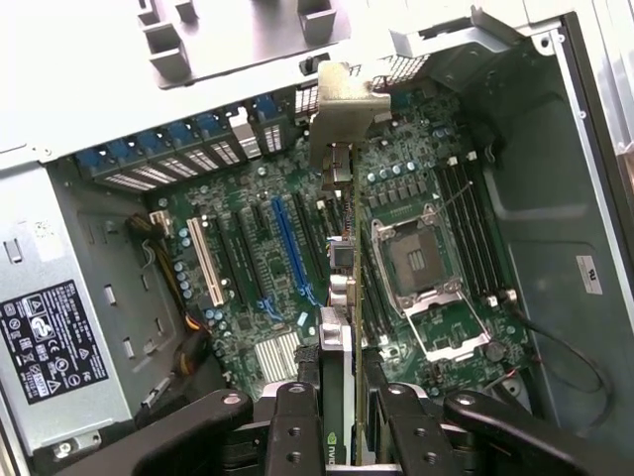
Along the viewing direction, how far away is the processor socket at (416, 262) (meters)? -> 0.391 m
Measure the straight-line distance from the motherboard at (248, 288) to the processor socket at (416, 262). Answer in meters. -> 0.169 m
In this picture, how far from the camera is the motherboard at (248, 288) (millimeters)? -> 383 mm
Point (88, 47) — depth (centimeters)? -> 39.0 cm
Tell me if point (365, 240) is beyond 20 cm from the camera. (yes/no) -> Yes
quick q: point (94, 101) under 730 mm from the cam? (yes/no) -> Yes
